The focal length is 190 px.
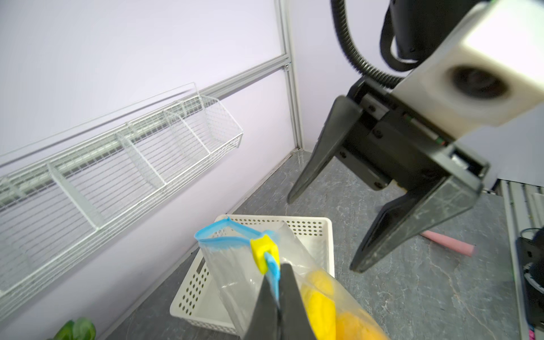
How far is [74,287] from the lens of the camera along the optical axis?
428 mm

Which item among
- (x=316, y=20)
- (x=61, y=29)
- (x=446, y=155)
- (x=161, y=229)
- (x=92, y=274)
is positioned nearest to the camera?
(x=446, y=155)

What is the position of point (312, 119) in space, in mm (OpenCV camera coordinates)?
(180, -212, 894)

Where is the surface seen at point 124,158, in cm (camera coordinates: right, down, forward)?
(-35.6, -2.1, 45.2)

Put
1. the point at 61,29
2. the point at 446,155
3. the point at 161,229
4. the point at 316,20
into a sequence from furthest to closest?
1. the point at 316,20
2. the point at 161,229
3. the point at 61,29
4. the point at 446,155

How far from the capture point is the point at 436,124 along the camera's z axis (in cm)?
13.1

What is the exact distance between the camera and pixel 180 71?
0.50m

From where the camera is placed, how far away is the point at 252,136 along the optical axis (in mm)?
765

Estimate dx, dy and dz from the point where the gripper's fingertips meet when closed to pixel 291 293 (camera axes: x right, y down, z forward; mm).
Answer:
(6, -5, -21)

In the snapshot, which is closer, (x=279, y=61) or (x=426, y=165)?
(x=426, y=165)

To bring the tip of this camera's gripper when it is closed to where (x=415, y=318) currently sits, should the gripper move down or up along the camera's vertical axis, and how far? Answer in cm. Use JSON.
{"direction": "down", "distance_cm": 23.3}

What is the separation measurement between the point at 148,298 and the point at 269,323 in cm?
64.7

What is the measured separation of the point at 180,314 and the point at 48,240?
0.30 metres

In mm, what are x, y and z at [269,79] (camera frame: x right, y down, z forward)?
(-22, -335, 776)

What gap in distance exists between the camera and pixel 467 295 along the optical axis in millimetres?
394

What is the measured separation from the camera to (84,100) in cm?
37.5

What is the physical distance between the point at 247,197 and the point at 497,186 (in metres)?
0.83

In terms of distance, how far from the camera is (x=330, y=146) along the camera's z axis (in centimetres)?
14.1

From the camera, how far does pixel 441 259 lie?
45.5 cm

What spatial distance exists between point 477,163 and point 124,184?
1.973 ft

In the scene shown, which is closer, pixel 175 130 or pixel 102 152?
pixel 102 152

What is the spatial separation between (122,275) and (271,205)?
45.8cm

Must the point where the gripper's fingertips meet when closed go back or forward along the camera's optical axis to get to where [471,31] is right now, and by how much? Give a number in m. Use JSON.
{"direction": "back", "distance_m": 0.038}

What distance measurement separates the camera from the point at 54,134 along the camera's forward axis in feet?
1.16

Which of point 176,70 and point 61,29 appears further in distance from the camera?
point 176,70

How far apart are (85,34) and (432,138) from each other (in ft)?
1.85

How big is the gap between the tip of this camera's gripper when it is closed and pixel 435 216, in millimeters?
101
